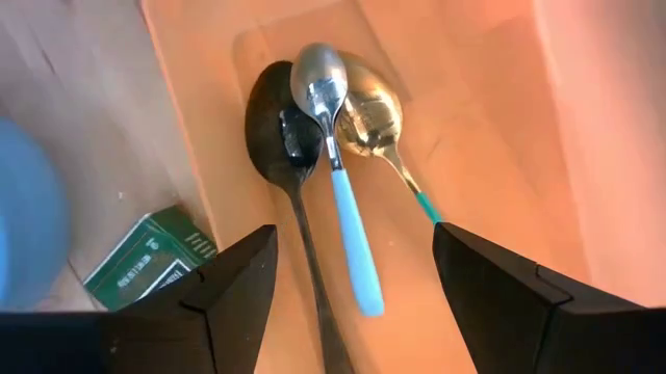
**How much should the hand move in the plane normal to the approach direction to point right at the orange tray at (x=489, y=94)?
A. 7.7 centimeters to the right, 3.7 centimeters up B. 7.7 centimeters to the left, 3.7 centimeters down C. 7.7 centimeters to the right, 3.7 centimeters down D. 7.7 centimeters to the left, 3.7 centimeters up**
A.

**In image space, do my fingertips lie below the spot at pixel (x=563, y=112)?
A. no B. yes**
B.

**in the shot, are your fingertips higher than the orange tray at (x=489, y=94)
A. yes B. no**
B.

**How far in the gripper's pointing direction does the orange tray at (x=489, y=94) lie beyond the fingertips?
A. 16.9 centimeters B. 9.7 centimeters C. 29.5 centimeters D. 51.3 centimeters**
B.

